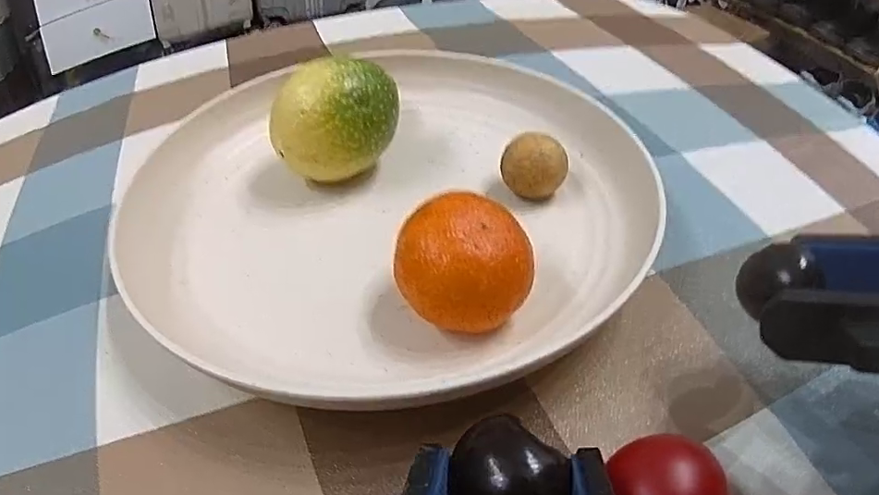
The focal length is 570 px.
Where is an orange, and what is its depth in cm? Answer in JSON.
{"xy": [465, 259], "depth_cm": 14.9}
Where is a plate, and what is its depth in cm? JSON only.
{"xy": [254, 272], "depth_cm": 18.3}
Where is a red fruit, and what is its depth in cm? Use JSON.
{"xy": [665, 476], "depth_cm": 11.8}
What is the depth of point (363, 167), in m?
0.207
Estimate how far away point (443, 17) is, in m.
0.371
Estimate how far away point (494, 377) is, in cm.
13.3
